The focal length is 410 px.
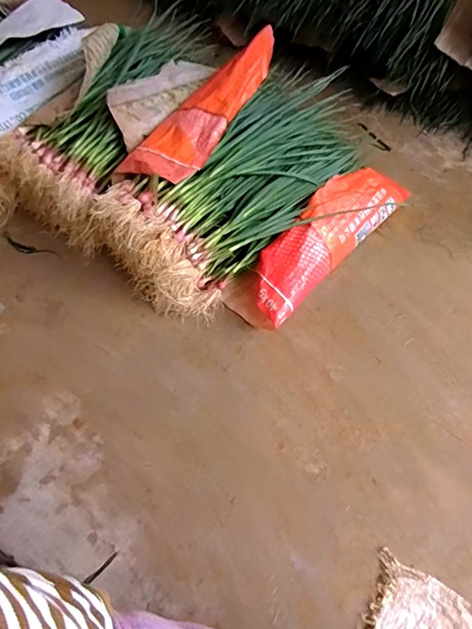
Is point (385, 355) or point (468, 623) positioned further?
point (385, 355)

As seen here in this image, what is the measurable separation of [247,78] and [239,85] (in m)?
0.03

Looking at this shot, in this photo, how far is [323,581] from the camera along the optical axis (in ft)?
2.16

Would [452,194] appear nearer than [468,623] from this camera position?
No

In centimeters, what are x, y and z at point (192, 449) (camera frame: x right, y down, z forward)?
(-7.9, 24.8, 75.4)

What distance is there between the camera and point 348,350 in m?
0.84

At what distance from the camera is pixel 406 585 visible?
651mm

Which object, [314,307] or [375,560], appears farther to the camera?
[314,307]

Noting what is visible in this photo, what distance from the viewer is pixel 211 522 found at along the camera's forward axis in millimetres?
702

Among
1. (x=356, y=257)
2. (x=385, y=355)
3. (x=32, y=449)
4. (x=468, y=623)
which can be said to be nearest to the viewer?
(x=468, y=623)

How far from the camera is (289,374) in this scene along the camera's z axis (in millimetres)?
813

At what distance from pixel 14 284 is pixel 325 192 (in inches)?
28.00

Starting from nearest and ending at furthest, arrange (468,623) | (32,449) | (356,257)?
(468,623)
(32,449)
(356,257)

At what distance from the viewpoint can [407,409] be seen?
31.15 inches

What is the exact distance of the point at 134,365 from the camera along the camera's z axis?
0.82 metres

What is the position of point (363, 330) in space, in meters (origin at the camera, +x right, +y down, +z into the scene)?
(0.269, 0.033, 0.866)

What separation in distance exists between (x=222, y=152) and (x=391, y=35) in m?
0.64

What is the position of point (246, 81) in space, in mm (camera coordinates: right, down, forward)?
(24, -518, 912)

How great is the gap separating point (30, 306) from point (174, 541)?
21.95 inches

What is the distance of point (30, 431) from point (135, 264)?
0.37m

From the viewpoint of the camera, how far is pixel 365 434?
767 mm

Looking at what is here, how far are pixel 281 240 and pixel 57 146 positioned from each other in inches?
20.44

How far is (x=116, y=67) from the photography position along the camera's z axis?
3.140 feet
